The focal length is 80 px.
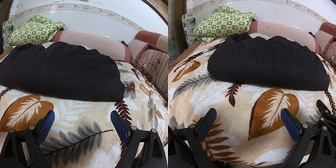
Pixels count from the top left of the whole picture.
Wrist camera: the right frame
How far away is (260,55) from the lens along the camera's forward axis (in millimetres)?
203

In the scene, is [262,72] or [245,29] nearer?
[262,72]

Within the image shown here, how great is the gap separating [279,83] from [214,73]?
0.187 m

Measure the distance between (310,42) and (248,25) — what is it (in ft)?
2.066

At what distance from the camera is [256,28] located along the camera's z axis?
568 mm

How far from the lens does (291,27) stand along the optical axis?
600 mm

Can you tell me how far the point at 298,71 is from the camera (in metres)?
0.197

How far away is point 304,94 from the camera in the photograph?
0.743 ft

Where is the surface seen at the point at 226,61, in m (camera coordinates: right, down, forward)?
(-0.069, -0.063, 0.204)

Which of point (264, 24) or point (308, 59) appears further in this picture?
point (264, 24)

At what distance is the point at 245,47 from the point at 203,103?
0.195 m

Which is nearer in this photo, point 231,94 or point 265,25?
point 231,94

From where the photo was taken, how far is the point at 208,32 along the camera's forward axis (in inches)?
19.61

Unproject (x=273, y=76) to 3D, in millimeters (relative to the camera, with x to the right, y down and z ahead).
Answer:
(55, -18, 199)

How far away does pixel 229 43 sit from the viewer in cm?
23.0

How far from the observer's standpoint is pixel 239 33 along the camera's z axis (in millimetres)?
549

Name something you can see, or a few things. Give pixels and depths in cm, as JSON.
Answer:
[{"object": "green checked folded cloth", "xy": [223, 24], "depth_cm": 46.5}, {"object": "large black garment", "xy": [266, 64], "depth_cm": 19.4}, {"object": "leaf-patterned blanket", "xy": [236, 110], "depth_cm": 17.3}]

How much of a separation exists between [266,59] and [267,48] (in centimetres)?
4.2
